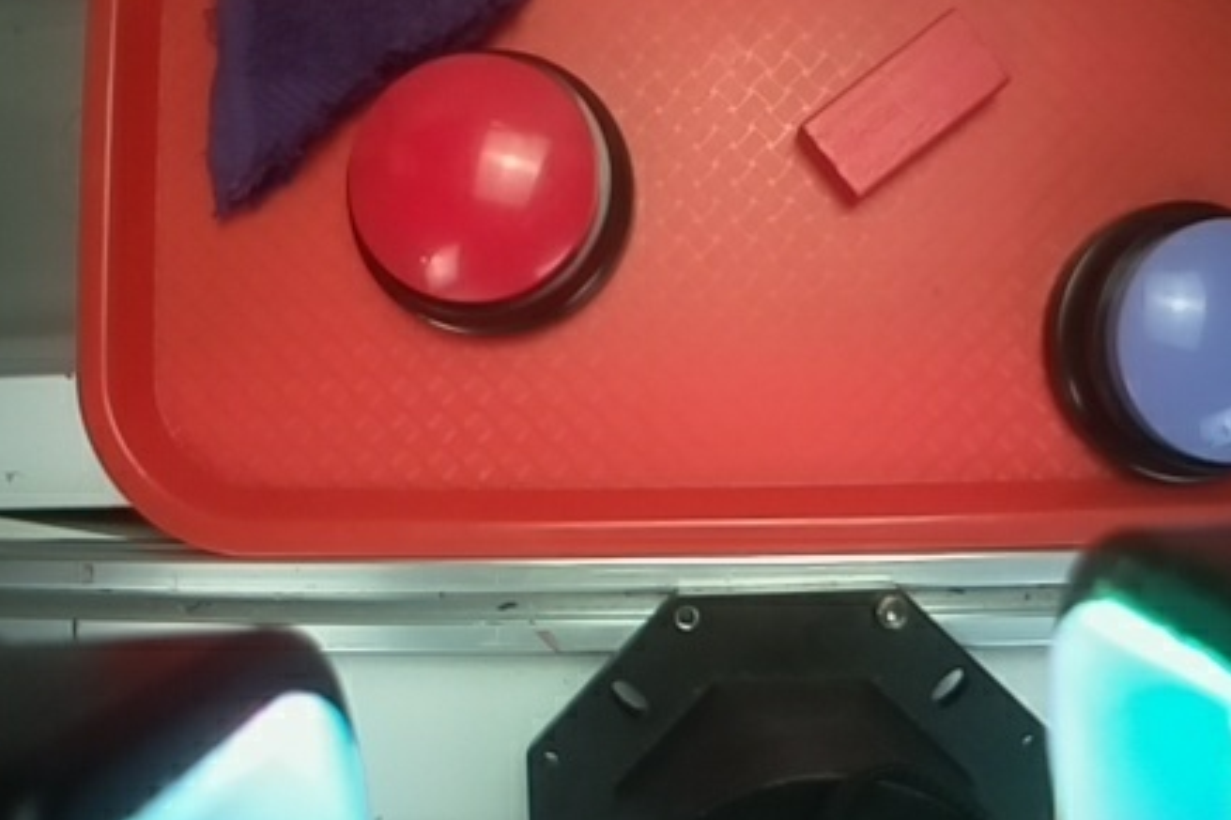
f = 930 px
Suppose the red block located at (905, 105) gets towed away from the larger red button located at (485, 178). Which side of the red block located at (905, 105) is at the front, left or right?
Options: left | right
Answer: right
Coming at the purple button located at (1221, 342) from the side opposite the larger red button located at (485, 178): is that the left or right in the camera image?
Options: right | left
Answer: right
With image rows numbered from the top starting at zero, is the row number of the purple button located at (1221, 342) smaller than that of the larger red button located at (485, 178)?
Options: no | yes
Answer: no
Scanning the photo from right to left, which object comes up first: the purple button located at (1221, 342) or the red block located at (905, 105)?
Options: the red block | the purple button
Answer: the purple button
